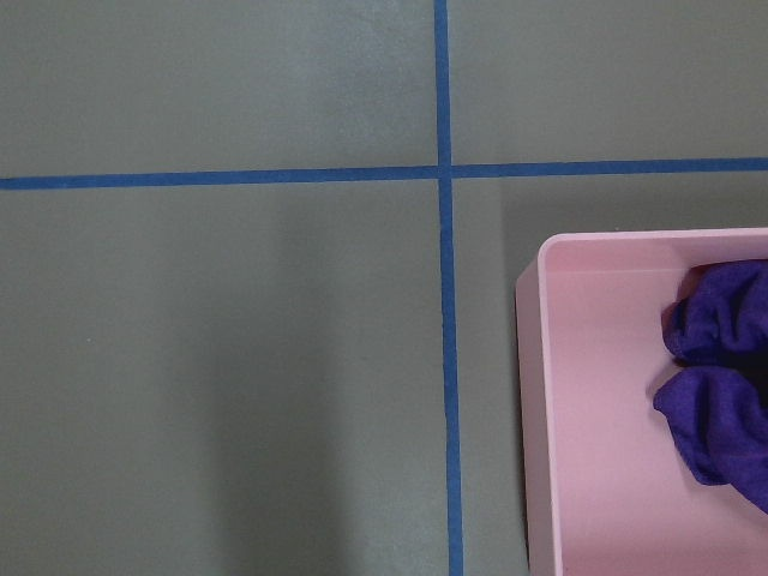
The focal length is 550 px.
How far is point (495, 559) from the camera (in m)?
0.394
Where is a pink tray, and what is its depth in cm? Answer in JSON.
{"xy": [564, 409], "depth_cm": 39.9}
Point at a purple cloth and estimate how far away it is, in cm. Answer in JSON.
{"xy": [720, 397], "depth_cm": 36.3}
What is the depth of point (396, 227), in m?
0.418
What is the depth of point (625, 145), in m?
0.421
